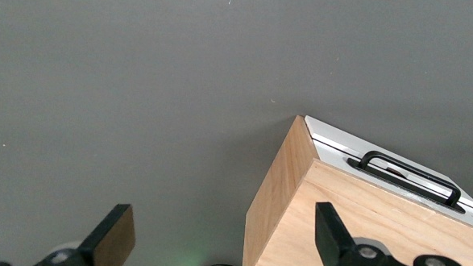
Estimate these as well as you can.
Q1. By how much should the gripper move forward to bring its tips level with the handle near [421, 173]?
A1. 33 cm

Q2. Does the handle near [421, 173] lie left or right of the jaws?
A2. right

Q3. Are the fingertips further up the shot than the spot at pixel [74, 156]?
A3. no

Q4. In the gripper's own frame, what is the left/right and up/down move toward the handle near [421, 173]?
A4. right by 29 cm, down by 8 cm

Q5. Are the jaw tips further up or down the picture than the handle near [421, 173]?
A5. down

